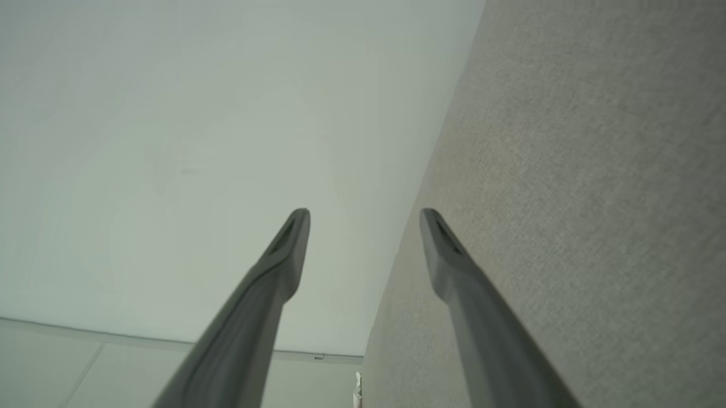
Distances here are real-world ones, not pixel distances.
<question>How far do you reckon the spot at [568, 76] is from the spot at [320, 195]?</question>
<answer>591 mm.</answer>
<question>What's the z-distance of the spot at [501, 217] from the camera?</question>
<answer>226 mm.</answer>
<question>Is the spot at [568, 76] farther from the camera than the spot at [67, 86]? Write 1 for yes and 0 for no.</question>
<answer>0</answer>
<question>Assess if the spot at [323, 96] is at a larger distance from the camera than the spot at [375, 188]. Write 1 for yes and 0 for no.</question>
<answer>0</answer>
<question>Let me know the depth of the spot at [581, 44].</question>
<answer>173 mm.</answer>
